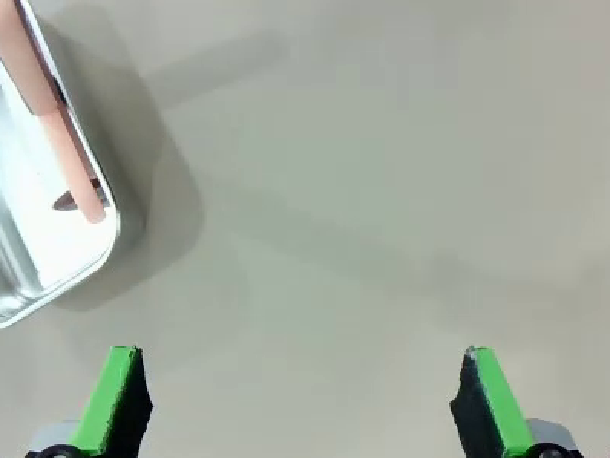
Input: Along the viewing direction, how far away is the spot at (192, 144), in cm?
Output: I'd estimate 32.7 centimeters.
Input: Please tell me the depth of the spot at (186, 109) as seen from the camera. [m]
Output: Depth: 0.327 meters.
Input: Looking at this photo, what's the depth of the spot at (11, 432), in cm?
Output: Roughly 35.3 centimeters from the viewpoint.
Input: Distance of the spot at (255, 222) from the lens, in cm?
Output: That's 32.4 centimeters.
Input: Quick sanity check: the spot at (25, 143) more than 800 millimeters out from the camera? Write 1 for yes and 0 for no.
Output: 0
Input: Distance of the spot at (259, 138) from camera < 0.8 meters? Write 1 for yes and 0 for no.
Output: 1
